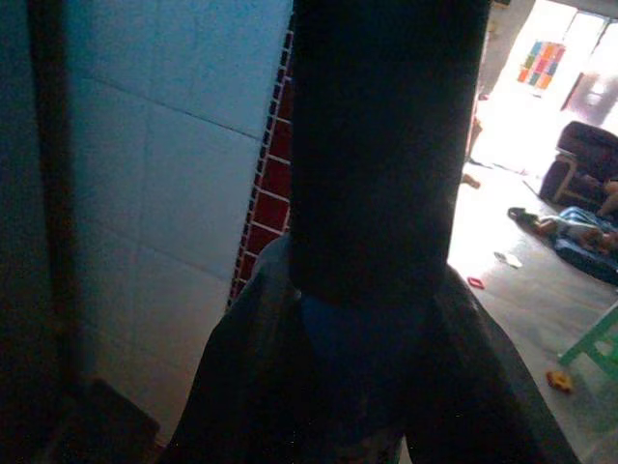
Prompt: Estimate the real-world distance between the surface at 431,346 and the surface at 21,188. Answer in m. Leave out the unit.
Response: 0.59

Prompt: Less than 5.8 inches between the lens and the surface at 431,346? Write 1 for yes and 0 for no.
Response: 1

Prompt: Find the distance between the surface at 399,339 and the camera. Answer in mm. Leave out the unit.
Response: 64

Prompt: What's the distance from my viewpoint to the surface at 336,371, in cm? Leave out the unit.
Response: 7

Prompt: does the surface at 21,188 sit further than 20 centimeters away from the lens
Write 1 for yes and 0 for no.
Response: 1

